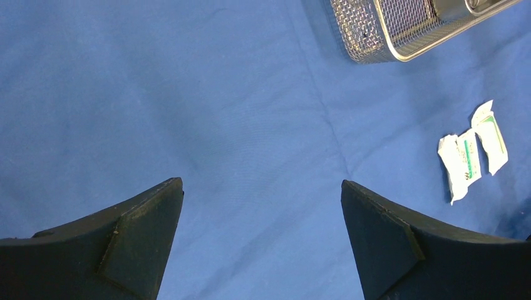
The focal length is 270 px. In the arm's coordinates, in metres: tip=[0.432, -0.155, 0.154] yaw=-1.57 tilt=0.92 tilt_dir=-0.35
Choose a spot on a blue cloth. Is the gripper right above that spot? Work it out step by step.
Blue cloth: pixel (209, 92)
Going straight down, the gripper lands at: (207, 166)
Gap right in the picture: about 0.001 m
Gap up in the picture: about 0.073 m
Picture right, in the arm's axes = (cos(yaw), sin(yaw)) = (cos(-1.57), sin(-1.57)) = (0.001, -1.000)
Picture up, in the arm's axes = (-sin(yaw), cos(yaw)) = (1.000, 0.001)
Move = gap right * picture right + gap up * picture up = 0.001 * (0.001, -1.000) + 0.073 * (1.000, 0.001) = (0.073, -0.001) m
New position = tip + move = (0.432, -0.155) + (0.073, -0.001) = (0.505, -0.156) m
Distance to move = sqrt(0.073^2 + (-0.001)^2) = 0.073 m
Lined up (within 0.02 m)? 0.073 >= 0.02, so no
